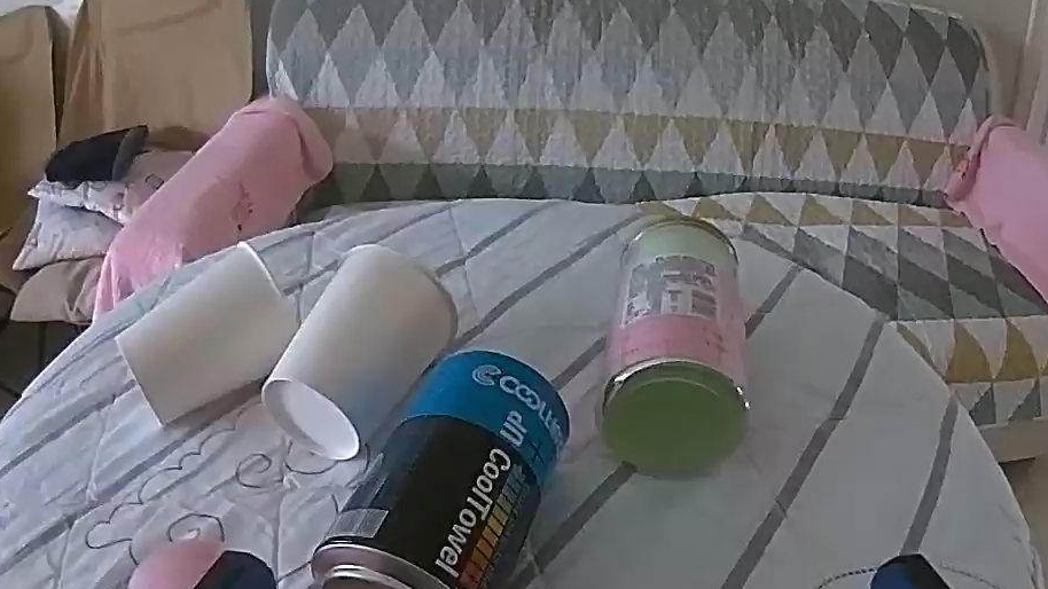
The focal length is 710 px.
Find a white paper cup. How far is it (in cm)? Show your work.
Location: (381, 323)
Edges: (301, 442), (418, 267)
Size in the image = sqrt((418 - 301)^2 + (442 - 267)^2) = 211 px
Actual size ≈ 10.1 cm
Distance = focal length * actual size / size in the image = 710 * 10.1 / 211 = 34.0 cm
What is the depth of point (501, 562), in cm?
23.5
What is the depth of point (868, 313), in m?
0.428
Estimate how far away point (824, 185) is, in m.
1.395
